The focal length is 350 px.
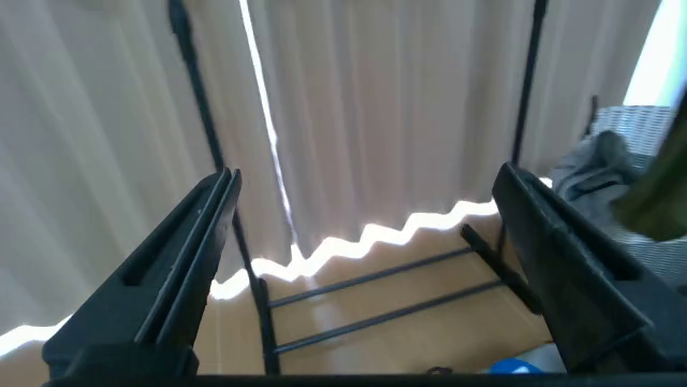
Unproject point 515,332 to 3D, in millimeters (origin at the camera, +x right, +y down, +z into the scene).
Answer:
(479, 377, 930)

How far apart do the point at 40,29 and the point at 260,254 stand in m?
0.789

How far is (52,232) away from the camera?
3.049 ft

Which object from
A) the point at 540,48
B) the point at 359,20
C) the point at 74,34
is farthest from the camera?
the point at 540,48

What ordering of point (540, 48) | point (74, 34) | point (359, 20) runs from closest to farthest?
point (74, 34), point (359, 20), point (540, 48)

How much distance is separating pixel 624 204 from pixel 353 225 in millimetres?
754

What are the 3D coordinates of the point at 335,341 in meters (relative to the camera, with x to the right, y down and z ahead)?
(-0.011, 0.406, 0.950)

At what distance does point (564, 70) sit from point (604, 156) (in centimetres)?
59.5

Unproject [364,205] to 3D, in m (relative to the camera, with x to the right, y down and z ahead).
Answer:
(0.086, 0.041, 1.193)

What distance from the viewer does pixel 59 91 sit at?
0.776 metres

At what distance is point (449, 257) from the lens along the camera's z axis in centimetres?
116.8

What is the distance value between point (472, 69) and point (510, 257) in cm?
61.1

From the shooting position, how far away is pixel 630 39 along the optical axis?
3.795ft

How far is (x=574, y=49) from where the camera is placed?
3.632 feet

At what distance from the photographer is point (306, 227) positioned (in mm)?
1167

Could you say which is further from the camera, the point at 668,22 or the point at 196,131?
the point at 668,22

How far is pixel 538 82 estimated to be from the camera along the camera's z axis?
1.131m

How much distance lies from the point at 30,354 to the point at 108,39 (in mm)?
913

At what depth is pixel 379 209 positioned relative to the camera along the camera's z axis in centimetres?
121.8

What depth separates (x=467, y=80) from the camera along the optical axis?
3.459 ft

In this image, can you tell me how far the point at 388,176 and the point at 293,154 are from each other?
0.332 m

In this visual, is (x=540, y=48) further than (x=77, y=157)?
Yes

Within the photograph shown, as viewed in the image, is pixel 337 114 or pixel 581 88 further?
pixel 581 88
